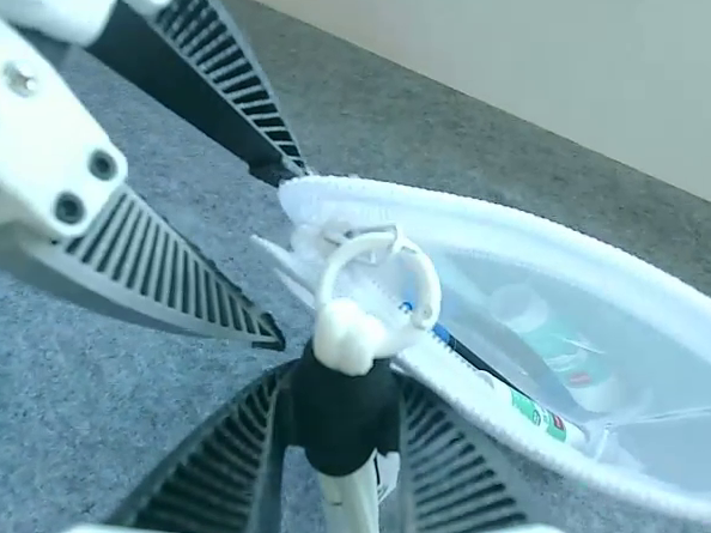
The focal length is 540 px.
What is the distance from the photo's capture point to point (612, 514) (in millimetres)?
266

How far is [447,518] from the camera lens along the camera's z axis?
0.078m

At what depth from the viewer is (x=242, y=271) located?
350 mm

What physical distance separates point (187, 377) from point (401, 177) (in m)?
0.232

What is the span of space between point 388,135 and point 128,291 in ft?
1.316

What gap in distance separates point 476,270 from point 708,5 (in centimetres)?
41.7

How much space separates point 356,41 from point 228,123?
0.518 meters

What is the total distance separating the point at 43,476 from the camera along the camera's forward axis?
0.253 m

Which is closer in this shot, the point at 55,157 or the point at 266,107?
the point at 55,157

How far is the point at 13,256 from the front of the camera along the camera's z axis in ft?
0.285

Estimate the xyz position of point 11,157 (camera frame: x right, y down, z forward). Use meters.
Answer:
(-0.047, -0.015, 0.076)

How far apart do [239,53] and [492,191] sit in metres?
0.347

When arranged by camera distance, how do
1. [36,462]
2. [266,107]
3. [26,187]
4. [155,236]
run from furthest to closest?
[36,462], [266,107], [155,236], [26,187]

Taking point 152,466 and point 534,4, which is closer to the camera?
point 152,466

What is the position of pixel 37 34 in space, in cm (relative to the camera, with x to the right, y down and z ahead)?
(-4.6, -3.4, 8.0)

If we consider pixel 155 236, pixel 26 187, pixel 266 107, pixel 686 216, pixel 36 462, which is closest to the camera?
pixel 26 187

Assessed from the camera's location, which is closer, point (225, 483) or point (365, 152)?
point (225, 483)

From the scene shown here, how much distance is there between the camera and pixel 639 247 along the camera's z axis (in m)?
0.406

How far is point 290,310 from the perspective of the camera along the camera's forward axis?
13.07 inches

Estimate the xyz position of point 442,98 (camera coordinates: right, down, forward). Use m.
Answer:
(0.085, -0.163, 0.527)

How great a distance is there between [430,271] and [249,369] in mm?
225

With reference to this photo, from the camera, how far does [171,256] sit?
0.107m

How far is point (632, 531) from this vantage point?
26.1cm
